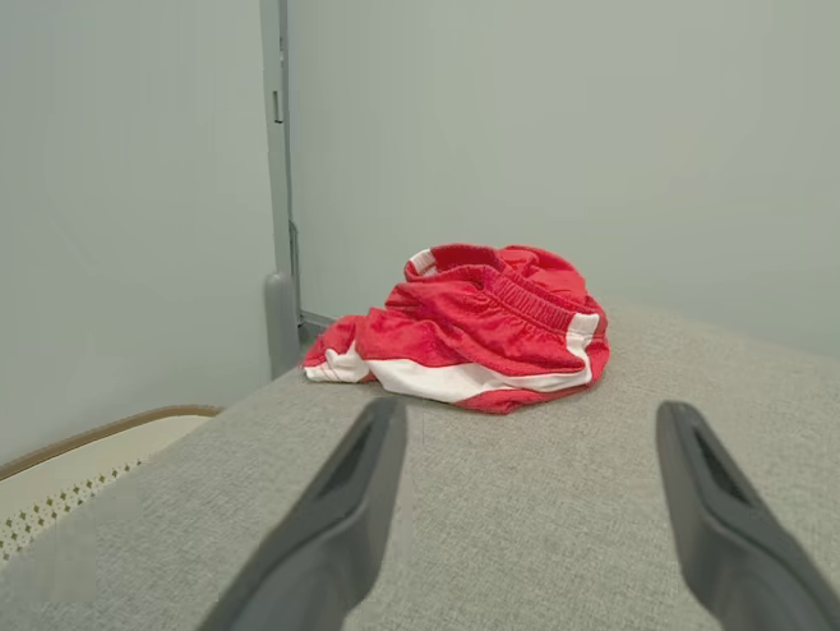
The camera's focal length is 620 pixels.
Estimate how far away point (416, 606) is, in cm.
24.7
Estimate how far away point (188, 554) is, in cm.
26.3
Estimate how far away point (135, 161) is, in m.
0.585
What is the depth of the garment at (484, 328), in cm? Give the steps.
Actual span ≈ 18.3 cm
Edge pixels: (330, 325), (605, 332)
Span in the image = √((605 - 330)² + (332 - 325)²) = 275 px
Depth = focal length · actual span / span in the image = 620 · 18.3 / 275 = 41.3 cm
